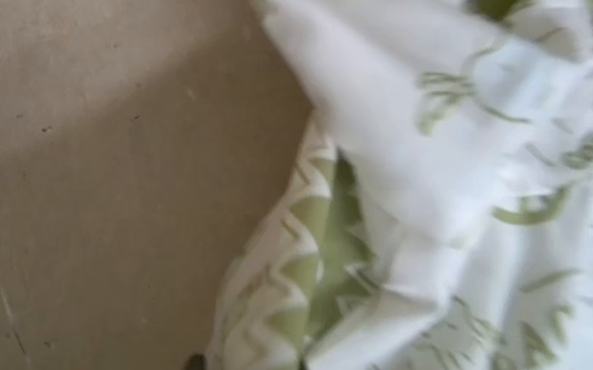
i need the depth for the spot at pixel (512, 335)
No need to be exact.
approximately 146 millimetres
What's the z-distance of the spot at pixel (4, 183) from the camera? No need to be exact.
approximately 127 millimetres
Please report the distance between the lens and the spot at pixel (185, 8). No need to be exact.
approximately 146 millimetres
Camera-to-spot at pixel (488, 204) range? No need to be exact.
approximately 137 millimetres
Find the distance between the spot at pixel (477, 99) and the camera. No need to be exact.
approximately 136 millimetres
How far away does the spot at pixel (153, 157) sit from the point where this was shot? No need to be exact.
approximately 138 millimetres
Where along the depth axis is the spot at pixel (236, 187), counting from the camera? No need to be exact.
approximately 144 millimetres
